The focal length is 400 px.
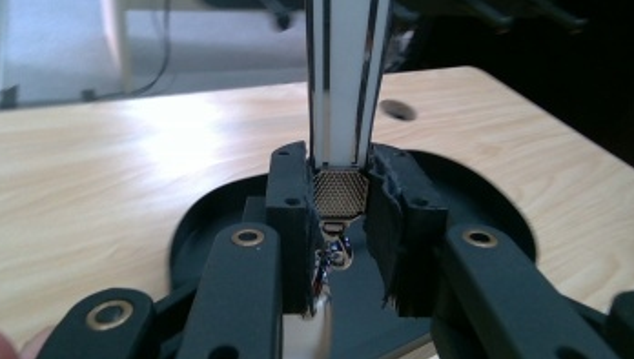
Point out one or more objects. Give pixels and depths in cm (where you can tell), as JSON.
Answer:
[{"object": "mirrored strip", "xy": [348, 53], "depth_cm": 8.5}, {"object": "small ring", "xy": [332, 254]}]

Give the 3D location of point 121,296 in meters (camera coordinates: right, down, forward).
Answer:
(-0.031, 0.018, 0.061)

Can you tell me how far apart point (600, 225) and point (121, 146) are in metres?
0.48

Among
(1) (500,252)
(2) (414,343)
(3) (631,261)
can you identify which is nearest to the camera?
(1) (500,252)

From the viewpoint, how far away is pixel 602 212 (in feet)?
1.43

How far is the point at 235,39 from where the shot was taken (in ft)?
6.87

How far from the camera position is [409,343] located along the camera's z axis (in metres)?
0.24

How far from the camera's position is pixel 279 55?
2063 millimetres

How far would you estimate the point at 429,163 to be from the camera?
0.39 m

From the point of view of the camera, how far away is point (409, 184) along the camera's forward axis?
87 millimetres

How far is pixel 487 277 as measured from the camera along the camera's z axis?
2.50 inches

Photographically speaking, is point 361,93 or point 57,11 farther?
point 57,11

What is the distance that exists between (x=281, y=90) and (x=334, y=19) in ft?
1.31

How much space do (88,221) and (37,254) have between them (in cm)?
3.8

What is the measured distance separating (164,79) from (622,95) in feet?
5.22

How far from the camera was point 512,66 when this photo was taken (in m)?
1.34

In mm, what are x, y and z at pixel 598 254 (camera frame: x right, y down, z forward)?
(263, 70, 381)

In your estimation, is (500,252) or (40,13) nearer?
(500,252)
